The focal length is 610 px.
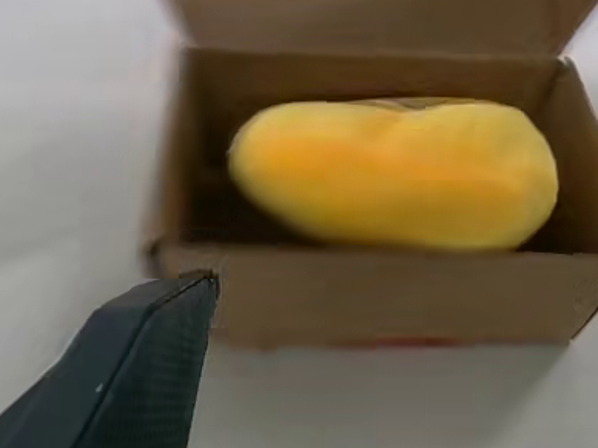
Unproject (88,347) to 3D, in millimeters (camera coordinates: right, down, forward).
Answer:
(-24, 14, 73)

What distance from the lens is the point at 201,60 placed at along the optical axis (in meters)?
0.236

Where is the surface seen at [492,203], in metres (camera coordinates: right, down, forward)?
(0.063, -0.007, 0.193)

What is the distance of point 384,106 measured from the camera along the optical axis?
0.726ft

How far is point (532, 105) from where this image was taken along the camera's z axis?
24.4 cm

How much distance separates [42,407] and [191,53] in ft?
0.615

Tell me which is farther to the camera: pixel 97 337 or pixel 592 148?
pixel 592 148

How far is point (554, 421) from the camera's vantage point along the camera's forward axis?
0.642ft

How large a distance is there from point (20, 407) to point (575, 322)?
7.47 inches

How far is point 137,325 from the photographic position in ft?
0.238

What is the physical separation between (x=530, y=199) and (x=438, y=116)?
1.66 inches

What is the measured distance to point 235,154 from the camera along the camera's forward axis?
0.216 m

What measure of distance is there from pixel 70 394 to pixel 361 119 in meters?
0.159

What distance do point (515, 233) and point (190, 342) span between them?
14.0cm

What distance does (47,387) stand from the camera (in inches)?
2.71

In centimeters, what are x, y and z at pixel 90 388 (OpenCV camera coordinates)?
(-2.1, 1.7, 6.5)

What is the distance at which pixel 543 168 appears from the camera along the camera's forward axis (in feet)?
0.659

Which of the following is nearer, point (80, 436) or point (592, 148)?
point (80, 436)

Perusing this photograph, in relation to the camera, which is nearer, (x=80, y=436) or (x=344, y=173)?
(x=80, y=436)

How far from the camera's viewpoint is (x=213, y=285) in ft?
0.353

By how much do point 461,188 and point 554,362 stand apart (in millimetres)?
75
